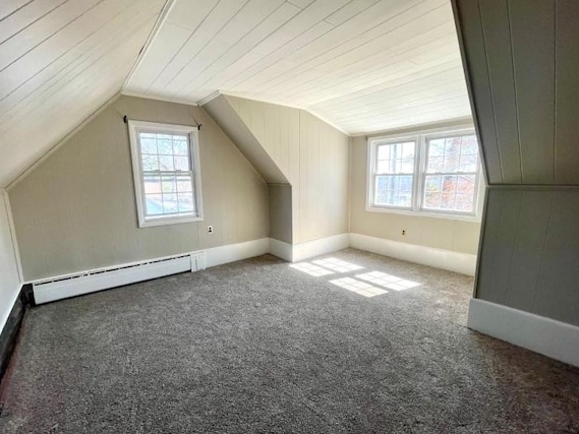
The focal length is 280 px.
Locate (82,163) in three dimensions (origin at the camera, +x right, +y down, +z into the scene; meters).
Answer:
(-2.32, -0.60, 3.04)

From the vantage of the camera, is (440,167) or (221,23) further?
(440,167)

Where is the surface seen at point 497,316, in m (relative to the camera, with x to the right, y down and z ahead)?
(1.67, 0.81, 2.31)

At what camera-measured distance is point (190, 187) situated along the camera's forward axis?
12.8 ft

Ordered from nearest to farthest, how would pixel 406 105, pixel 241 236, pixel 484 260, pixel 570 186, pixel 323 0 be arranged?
pixel 323 0
pixel 570 186
pixel 484 260
pixel 406 105
pixel 241 236

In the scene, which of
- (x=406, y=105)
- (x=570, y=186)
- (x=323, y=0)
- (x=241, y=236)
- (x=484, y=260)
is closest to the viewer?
(x=323, y=0)

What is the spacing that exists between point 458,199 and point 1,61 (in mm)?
4401

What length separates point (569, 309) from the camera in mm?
2023

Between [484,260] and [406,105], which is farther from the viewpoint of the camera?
[406,105]

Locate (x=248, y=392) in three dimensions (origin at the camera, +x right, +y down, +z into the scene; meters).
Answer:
(-0.26, 1.09, 1.69)

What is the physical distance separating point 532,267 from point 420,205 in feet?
7.04

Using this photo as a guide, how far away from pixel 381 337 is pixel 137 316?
7.38 ft

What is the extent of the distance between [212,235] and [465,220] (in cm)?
349

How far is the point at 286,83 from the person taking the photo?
3.03 m

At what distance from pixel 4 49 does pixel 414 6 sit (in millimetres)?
1949

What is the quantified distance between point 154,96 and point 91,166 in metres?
1.11

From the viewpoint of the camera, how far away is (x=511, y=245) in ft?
7.35

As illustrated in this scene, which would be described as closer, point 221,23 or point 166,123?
point 221,23

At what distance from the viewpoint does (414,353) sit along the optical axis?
211 cm

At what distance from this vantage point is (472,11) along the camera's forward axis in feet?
4.54

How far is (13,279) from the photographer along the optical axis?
101 inches

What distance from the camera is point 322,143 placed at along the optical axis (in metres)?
4.48

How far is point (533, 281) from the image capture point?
2.16 meters
